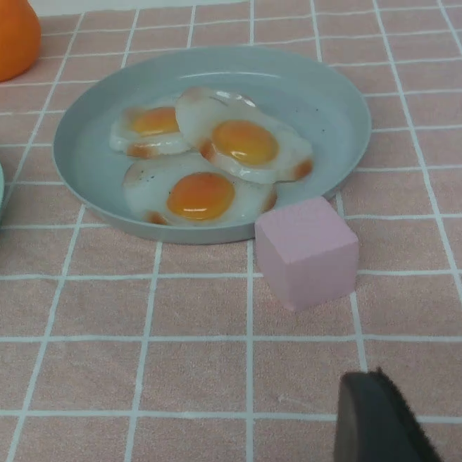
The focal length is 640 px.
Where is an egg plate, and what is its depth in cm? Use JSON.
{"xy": [317, 84], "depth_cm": 41.8}
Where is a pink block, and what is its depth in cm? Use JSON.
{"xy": [308, 249], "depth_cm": 27.6}
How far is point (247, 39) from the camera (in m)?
0.49
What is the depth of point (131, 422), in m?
0.27
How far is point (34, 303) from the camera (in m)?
0.32
